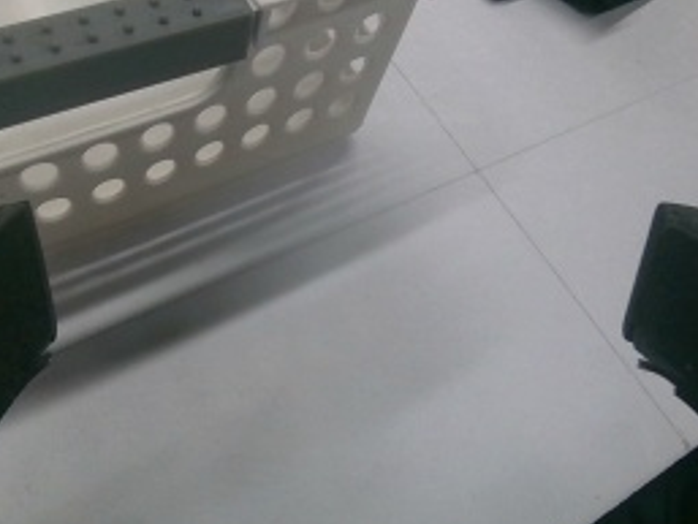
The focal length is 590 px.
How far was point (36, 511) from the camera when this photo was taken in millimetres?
131

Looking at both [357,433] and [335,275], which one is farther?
[335,275]

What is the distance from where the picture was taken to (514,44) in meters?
0.24

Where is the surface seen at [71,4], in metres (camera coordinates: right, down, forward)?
(-0.095, -0.089, 0.195)

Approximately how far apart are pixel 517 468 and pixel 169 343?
0.10 metres

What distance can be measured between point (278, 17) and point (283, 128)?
0.05 m

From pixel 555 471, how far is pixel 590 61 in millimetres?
165

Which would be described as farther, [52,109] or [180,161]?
[180,161]

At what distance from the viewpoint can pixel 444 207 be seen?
0.647ft

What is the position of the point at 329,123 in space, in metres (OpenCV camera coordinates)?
(-0.006, -0.043, 0.184)

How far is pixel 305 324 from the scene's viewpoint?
0.17 m

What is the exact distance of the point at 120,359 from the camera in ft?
0.50

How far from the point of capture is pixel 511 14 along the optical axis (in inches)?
9.87

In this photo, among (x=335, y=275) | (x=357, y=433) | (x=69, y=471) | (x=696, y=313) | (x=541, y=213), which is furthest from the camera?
(x=541, y=213)

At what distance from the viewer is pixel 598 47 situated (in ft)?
0.82

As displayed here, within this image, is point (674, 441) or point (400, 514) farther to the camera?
point (674, 441)

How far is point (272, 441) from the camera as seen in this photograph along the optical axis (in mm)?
151

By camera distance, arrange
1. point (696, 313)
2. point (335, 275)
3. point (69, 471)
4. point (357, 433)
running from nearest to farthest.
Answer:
point (696, 313) < point (69, 471) < point (357, 433) < point (335, 275)

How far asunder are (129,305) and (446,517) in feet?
0.33

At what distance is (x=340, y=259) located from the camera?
0.591 ft

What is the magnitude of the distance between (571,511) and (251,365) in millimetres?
93

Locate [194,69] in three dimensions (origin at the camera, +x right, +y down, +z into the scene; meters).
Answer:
(-0.029, -0.036, 0.109)

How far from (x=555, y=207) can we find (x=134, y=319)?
142 mm
